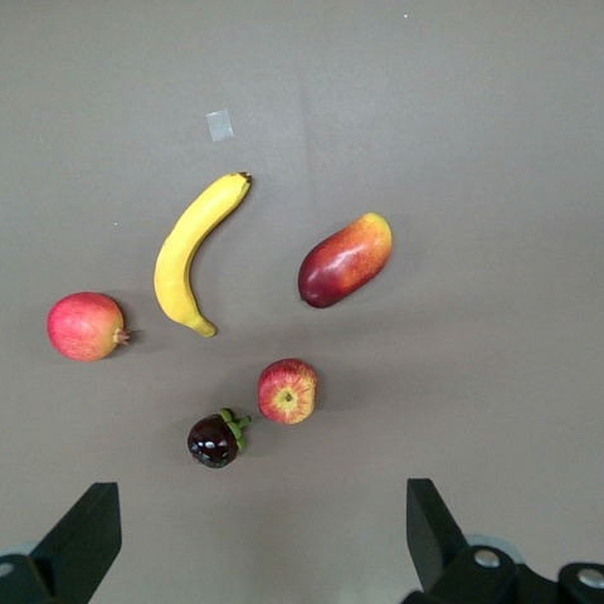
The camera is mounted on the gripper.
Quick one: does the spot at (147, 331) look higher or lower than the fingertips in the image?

The spot at (147, 331) is higher in the image.

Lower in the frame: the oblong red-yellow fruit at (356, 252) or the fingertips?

The fingertips are lower in the frame.

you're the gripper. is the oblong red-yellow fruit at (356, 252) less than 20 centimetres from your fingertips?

no

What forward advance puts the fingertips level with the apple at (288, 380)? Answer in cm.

Approx. 36.1 centimetres.

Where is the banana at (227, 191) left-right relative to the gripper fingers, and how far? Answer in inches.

Maybe 2.5 inches left.

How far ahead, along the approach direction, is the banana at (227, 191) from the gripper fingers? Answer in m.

Looks like 0.367 metres.

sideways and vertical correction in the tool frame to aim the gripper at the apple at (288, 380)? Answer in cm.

Move the gripper 0.1 centimetres right and 4.9 centimetres down.

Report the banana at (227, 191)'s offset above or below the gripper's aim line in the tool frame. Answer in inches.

Move 6.0 inches up.

